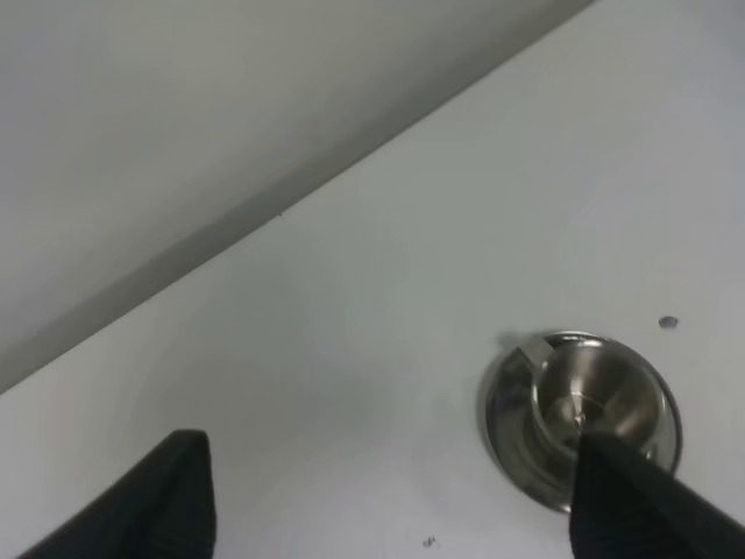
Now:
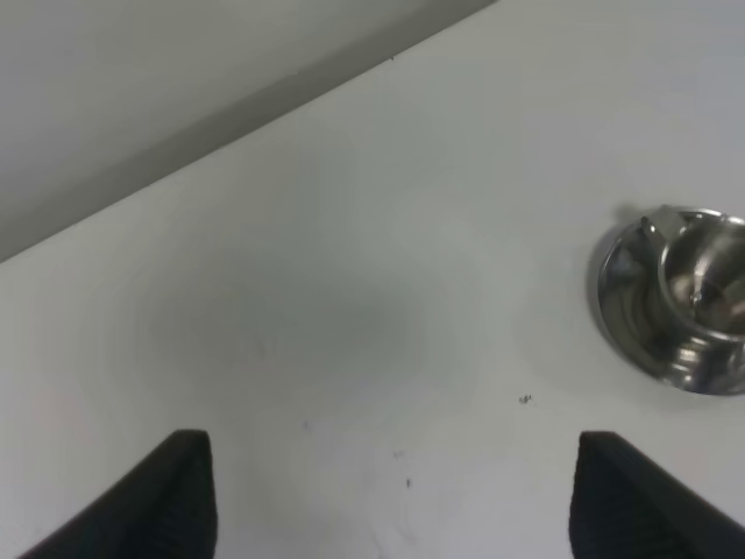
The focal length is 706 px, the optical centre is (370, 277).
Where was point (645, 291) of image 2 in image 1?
[530, 417]
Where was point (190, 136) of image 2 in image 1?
[93, 304]
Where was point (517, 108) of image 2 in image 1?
[399, 249]
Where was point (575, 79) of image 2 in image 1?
[450, 217]
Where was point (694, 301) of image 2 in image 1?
[578, 421]
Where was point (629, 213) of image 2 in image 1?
[510, 340]
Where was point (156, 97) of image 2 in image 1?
[52, 274]
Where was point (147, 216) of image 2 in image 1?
[45, 392]
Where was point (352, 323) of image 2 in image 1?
[252, 480]
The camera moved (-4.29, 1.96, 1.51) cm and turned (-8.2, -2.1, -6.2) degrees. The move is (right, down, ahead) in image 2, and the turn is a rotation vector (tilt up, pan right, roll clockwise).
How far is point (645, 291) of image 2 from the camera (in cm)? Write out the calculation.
Same point in image 1: (530, 417)
Lens distortion: small
Corrected for the turn = (530, 417) rotated by (8.2, 2.1, 6.2) degrees = (543, 333)
Parallax in x = 543 − 645 = -102 px
Pixels from centre = 543 − 370 = 173 px
Depth = (focal length × move right − pixels from centre × move ahead) ÷ parallax = (706 × (-4.29) − 173 × 1.51) ÷ (-102) = (-3028.74 − 261.23) ÷ (-102) = -3289.97 ÷ (-102) = 32.3 cm
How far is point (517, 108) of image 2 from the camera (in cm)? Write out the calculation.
Same point in image 1: (399, 249)
Lens distortion: small
Corrected for the turn = (399, 249) rotated by (8.2, 2.1, 6.2) degrees = (434, 151)
Parallax in x = 434 − 517 = -83 px
Pixels from centre = 434 − 370 = 64 px
Depth = (focal length × move right − pixels from centre × move ahead) ÷ parallax = (706 × (-4.29) − 64 × 1.51) ÷ (-83) = (-3028.74 − 96.64) ÷ (-83) = -3125.38 ÷ (-83) = 37.7 cm
